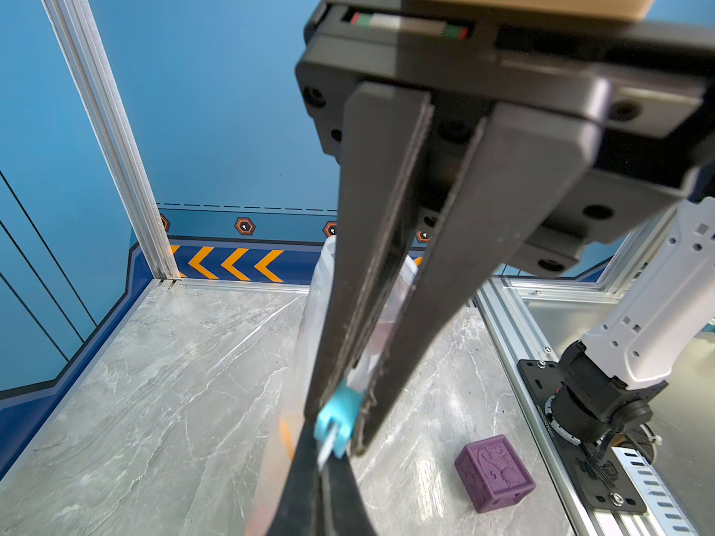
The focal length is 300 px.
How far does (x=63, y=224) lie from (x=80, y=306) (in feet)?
0.446

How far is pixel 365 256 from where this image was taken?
80 mm

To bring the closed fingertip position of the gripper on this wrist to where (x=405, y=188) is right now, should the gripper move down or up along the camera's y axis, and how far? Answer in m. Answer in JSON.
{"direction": "up", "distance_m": 0.068}

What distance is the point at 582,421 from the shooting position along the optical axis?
1.445 feet

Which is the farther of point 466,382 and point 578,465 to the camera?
point 466,382

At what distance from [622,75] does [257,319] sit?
0.591 meters

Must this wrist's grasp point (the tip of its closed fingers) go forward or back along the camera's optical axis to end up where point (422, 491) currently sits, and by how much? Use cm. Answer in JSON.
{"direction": "forward", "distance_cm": 30.5}

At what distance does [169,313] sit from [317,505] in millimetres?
634

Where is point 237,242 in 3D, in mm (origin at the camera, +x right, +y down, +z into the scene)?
(-280, -55, 667)

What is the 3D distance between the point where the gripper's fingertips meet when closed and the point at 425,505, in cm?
38.3

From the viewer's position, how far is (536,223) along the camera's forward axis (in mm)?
68

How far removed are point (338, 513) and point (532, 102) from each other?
0.289 feet

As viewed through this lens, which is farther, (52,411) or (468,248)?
(52,411)

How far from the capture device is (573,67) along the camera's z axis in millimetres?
68

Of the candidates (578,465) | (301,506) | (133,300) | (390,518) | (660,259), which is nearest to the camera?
(301,506)

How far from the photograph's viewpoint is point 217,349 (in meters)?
0.521

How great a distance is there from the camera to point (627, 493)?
426 millimetres

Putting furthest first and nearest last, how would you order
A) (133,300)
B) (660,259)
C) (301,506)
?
(133,300) → (660,259) → (301,506)

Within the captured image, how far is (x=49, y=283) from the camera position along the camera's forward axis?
1.360ft

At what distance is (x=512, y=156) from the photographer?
6.7 centimetres

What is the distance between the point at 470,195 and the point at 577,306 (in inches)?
30.32

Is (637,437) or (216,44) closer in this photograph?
(216,44)

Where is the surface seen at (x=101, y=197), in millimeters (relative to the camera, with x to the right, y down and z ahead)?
(-480, -124, 506)

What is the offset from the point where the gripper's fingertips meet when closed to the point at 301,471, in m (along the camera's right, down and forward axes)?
(-0.002, -0.004, -0.025)

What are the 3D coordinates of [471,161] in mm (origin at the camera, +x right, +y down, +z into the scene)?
(25, -23, 71)

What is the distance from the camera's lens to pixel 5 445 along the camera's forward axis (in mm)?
362

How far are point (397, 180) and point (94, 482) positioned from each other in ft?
1.724
